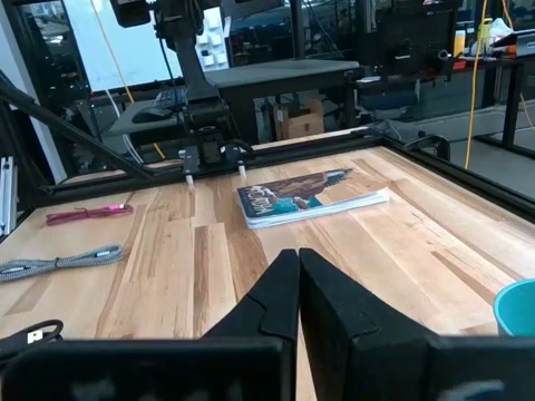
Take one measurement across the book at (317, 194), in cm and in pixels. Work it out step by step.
Physical size ≈ 21.8 cm
Edge pixels: (243, 209), (379, 182)
Apparent size = √((379 - 243)² + (209 - 182)²) = 139 px
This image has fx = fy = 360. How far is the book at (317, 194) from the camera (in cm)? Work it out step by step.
Distance from the camera = focal length × physical size / apparent size = 360 × 21.8 / 139 = 56.5 cm
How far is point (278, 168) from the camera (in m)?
0.728
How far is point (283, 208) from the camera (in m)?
0.533
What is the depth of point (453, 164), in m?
0.594
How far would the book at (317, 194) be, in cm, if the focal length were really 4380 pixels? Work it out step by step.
Distance from the camera = focal length × physical size / apparent size = 4380 × 21.8 / 139 = 686.9 cm
